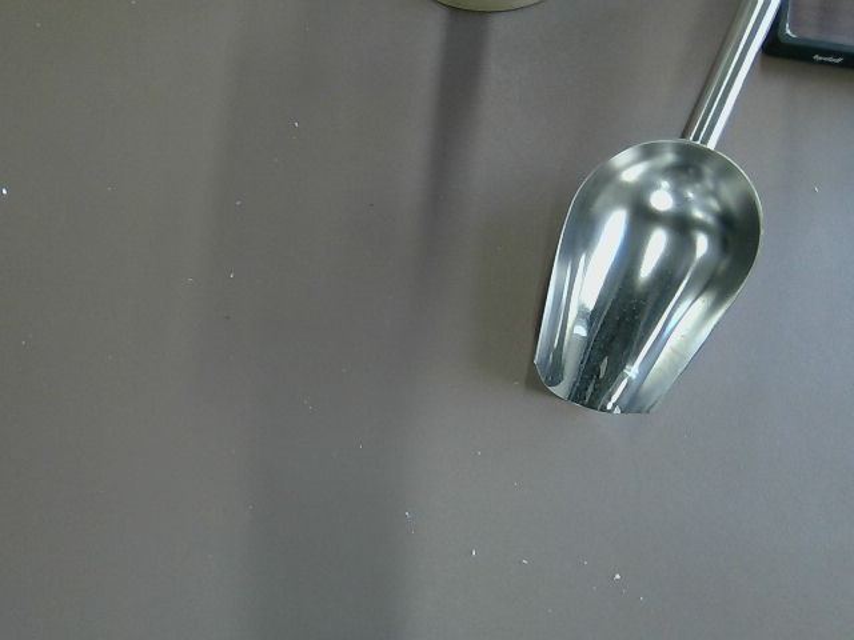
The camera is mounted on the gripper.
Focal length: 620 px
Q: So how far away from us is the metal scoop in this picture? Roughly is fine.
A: 328 mm
